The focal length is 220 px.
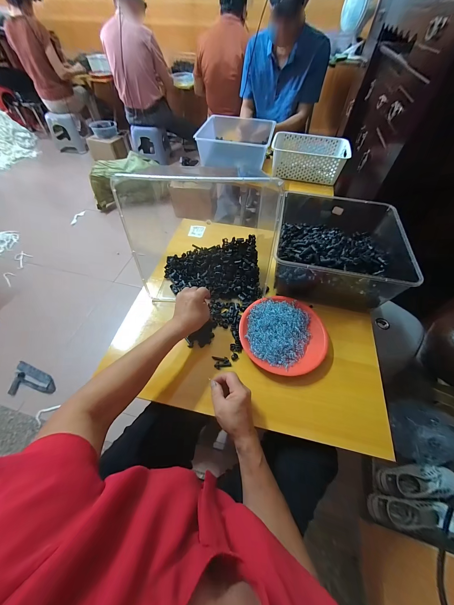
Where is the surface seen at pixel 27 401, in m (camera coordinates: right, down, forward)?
(-0.862, 0.428, 0.947)

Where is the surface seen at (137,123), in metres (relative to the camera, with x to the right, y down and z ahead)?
(-0.826, -1.660, 2.027)

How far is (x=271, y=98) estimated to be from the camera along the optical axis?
4.192 ft

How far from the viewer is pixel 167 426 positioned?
468 mm

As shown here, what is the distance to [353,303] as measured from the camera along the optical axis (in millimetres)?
573

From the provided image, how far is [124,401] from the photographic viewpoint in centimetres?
34.4

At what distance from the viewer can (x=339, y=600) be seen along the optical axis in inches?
24.65

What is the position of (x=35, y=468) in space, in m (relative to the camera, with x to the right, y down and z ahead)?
(-0.174, 0.150, 0.199)

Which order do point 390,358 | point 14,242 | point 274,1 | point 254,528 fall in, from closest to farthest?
1. point 254,528
2. point 390,358
3. point 274,1
4. point 14,242

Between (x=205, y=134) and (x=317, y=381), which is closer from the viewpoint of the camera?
(x=317, y=381)

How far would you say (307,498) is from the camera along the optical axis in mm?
420

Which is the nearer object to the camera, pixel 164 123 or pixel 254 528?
pixel 254 528

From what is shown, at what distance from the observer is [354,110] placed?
134.1 centimetres

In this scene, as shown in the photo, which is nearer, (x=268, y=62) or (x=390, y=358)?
(x=390, y=358)

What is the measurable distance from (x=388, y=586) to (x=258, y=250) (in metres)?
0.91

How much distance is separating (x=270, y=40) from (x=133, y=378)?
5.515ft

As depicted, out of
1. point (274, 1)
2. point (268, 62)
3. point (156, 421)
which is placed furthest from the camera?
point (268, 62)

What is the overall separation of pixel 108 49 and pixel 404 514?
3187 millimetres

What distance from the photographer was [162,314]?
58.4 cm

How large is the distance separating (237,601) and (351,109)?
2094 millimetres

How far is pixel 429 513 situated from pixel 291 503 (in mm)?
591

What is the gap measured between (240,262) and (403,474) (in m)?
0.83

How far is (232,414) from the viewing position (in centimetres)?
36.6
